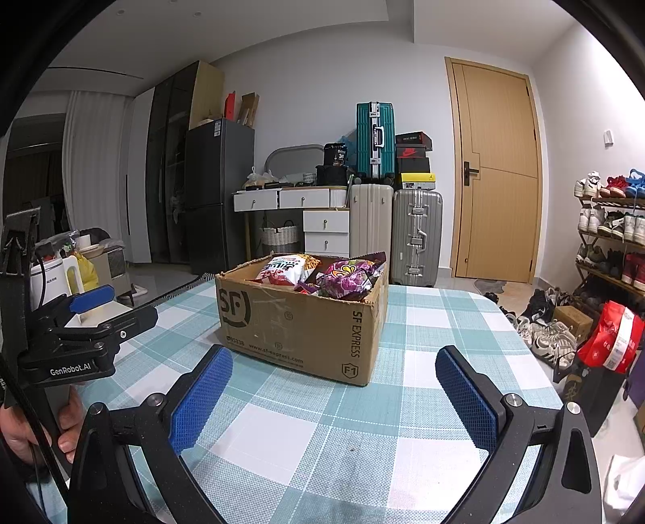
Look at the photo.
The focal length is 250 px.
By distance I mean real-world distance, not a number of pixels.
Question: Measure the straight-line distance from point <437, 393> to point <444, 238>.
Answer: 7.6 feet

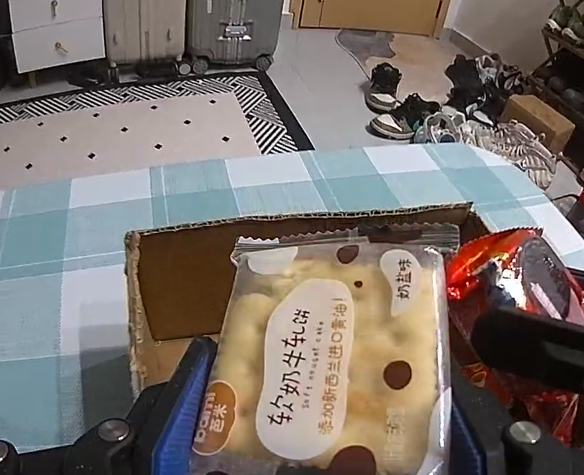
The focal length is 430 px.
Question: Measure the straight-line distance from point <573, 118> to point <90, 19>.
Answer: 7.4 feet

